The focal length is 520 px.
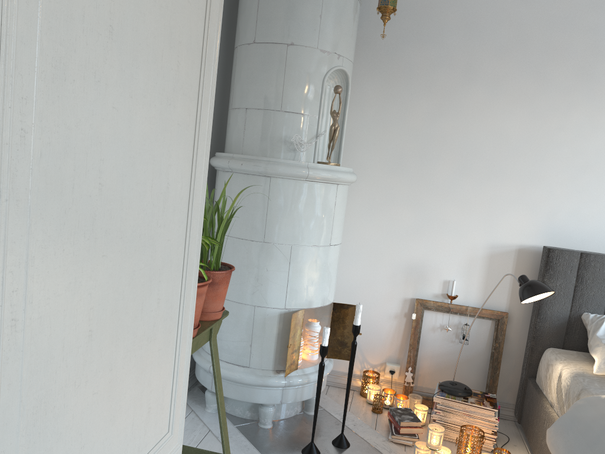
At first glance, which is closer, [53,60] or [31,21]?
[31,21]

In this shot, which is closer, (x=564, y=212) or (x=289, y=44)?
(x=289, y=44)

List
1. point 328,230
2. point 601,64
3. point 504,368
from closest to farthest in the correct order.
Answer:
point 328,230, point 601,64, point 504,368

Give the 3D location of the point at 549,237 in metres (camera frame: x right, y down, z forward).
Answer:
(1.40, 0.00, 2.97)

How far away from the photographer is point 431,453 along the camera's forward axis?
2581 millimetres

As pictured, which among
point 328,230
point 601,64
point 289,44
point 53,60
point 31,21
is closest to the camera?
point 31,21

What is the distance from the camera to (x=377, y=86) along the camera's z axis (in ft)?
10.1

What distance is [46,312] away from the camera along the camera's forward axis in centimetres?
54

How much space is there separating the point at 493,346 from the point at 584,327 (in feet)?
1.61

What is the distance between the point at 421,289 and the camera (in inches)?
124

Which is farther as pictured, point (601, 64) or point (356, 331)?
point (601, 64)

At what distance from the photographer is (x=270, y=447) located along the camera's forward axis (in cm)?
246

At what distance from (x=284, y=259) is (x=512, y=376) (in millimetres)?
1610

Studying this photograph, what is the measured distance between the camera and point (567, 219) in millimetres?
2942

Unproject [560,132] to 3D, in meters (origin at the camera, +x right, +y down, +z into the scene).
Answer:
(1.43, -0.58, 2.90)

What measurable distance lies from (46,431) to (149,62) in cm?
45

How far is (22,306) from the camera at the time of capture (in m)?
0.50

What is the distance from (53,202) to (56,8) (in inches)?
7.2

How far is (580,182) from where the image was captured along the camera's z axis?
9.55 ft

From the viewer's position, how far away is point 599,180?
2.89 metres

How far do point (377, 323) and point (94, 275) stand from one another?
273 cm

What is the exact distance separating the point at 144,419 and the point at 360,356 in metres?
2.57

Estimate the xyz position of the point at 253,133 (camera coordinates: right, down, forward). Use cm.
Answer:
(-24, -49, 252)
